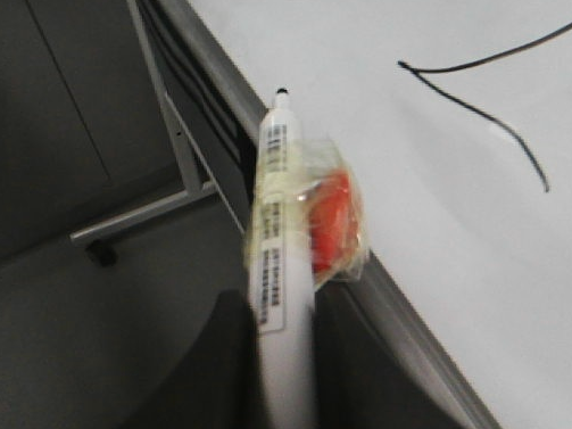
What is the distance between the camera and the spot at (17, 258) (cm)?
around 141 centimetres
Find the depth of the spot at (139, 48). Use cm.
around 103 centimetres
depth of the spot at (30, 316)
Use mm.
around 1358 millimetres
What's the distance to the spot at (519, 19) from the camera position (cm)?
around 23 centimetres
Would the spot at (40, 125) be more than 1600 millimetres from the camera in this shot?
nope
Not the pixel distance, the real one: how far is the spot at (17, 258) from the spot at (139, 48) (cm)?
around 69 centimetres
